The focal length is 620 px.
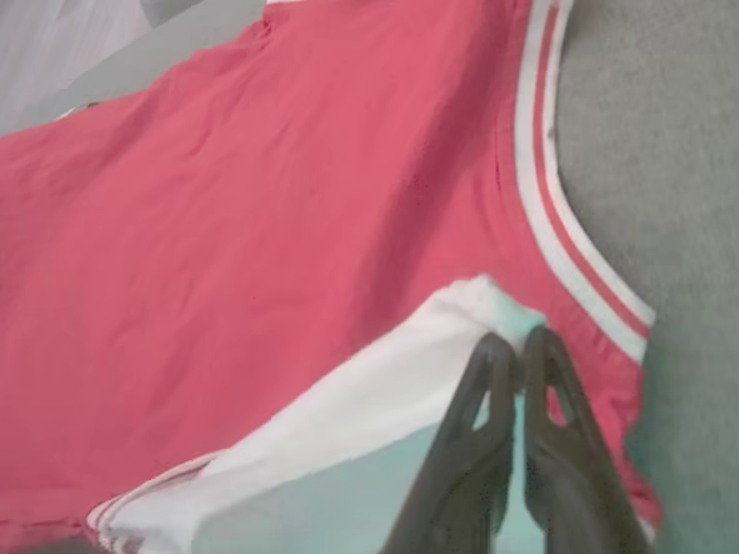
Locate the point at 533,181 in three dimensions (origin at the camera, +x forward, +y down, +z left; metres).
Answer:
(0.209, -0.033, -0.056)

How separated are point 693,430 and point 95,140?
374 mm

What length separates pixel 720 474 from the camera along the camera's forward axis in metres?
0.149

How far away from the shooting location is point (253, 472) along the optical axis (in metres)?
0.148

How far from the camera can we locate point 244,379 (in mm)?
262

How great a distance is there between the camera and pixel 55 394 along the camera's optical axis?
0.336 metres

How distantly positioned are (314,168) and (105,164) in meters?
0.178

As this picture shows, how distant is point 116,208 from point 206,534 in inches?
10.13

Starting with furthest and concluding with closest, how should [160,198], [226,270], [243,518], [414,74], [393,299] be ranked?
[160,198], [226,270], [414,74], [393,299], [243,518]

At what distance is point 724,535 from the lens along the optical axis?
0.475ft

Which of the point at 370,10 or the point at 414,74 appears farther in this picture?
the point at 370,10

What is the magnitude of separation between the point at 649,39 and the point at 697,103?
0.117 ft

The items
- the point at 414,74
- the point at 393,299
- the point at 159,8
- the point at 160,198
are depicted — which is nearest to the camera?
the point at 393,299

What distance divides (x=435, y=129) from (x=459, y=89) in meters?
0.018

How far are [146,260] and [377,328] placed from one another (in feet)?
0.518

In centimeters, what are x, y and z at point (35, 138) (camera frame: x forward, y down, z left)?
(43.8, -8.6, 20.3)

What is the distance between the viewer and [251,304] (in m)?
0.275

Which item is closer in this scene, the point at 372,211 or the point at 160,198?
the point at 372,211

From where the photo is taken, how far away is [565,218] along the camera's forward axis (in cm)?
19.3

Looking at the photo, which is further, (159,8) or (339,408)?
(159,8)

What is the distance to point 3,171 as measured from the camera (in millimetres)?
434

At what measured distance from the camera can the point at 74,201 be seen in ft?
1.326

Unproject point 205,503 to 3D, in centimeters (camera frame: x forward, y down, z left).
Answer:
(15.3, 5.3, 3.7)
